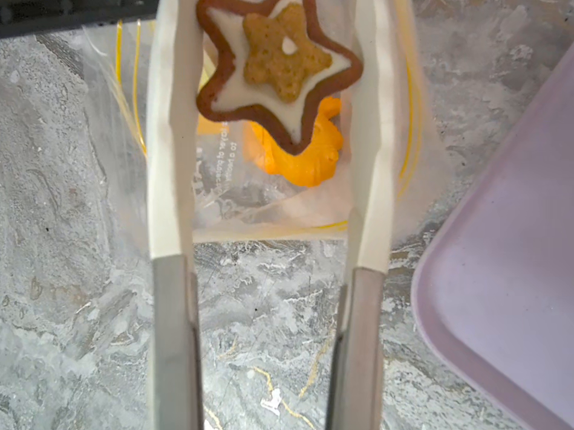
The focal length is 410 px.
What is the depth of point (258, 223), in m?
0.24
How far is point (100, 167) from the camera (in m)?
0.29
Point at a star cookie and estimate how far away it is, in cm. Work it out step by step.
Pixel: (274, 60)
Edge pixels: (259, 2), (296, 154)
Apparent span = √((296 - 259)² + (154 - 2)²) = 156 px
Real span ≈ 4.1 cm
Distance from the camera = focal length · real span / apparent span = 410 · 4.1 / 156 = 10.8 cm
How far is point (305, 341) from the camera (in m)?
0.23
